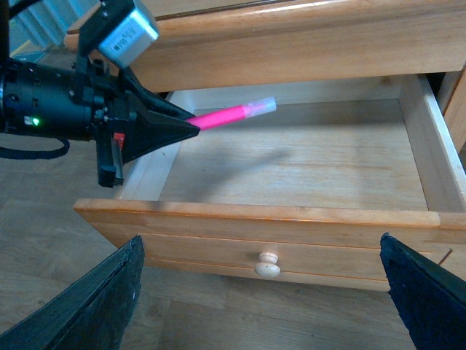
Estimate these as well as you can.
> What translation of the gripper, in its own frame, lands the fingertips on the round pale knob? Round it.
2 centimetres right / 14 centimetres down / 11 centimetres forward.
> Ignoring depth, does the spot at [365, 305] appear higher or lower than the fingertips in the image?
Lower.
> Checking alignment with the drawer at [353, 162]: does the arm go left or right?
Right.
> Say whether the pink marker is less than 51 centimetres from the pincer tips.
Yes.
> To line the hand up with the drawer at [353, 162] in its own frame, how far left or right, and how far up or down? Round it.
15 centimetres right / 10 centimetres down.
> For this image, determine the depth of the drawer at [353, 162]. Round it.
38 centimetres.
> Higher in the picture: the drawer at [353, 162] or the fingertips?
The drawer at [353, 162].
